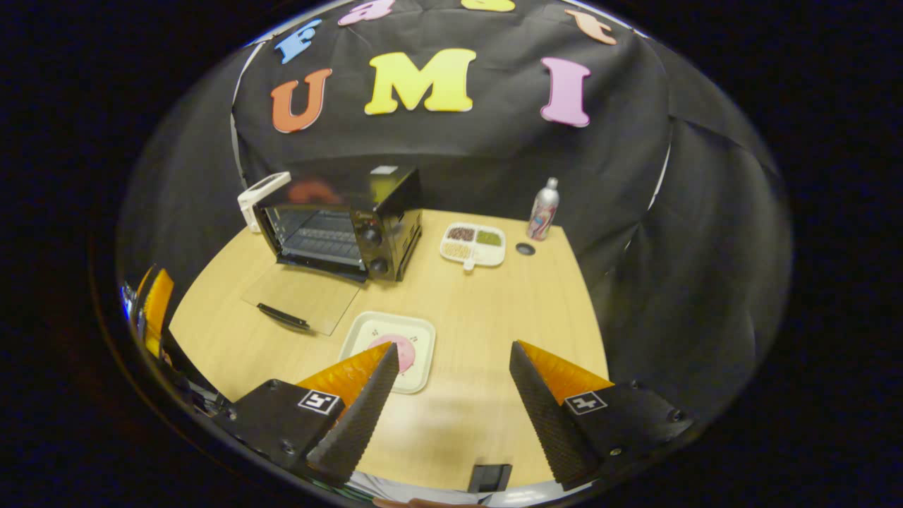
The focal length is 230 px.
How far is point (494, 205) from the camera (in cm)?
75.6
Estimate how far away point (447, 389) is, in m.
0.295
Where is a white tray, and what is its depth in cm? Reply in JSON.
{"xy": [487, 255], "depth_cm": 54.0}
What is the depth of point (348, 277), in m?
0.443
